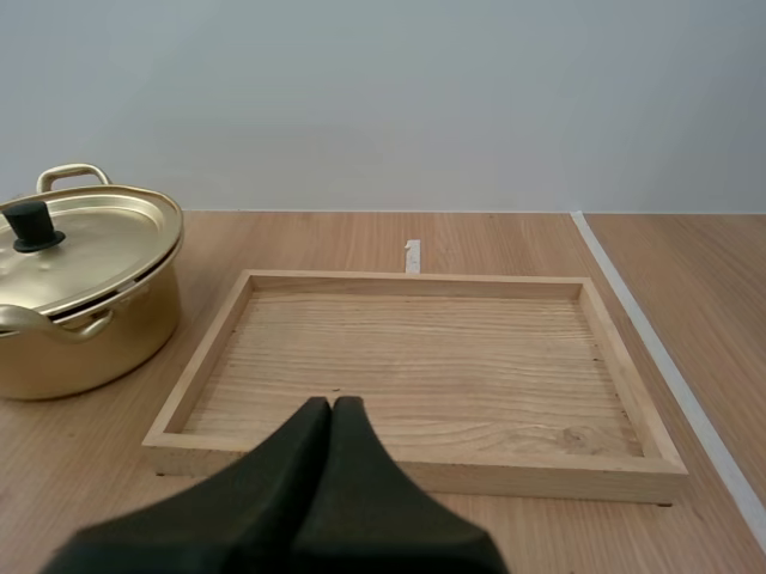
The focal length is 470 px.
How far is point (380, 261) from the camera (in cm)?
40.6
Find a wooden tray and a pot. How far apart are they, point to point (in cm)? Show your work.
Wooden tray: at (498, 383), depth ≈ 27.6 cm
Pot: at (89, 286), depth ≈ 26.1 cm
Difference in the image plane ≈ 24.2 cm
Depth difference = 27.6 - 26.1 = 1.5 cm
Total distance = √(difference in the image plane² + depth difference²) = √(24.2² + 1.5²) = 24.2 cm
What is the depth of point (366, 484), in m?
0.07
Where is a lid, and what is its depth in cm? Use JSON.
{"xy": [113, 232], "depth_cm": 30.5}
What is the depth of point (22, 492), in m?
0.23
